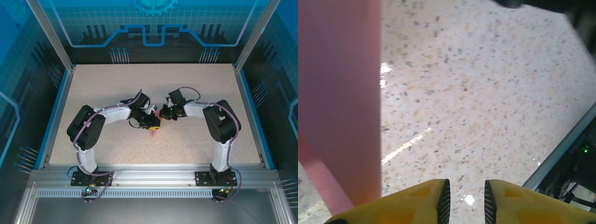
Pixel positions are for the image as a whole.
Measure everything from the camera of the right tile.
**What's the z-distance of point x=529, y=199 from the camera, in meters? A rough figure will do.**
The depth is 0.07 meters.

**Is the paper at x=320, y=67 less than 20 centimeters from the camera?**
yes

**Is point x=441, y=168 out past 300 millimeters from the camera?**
no

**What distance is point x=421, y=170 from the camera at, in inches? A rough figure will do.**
It's about 6 inches away.

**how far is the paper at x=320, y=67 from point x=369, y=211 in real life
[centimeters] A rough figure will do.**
5 centimeters or so.

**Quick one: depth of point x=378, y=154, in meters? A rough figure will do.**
Its depth is about 0.13 meters.

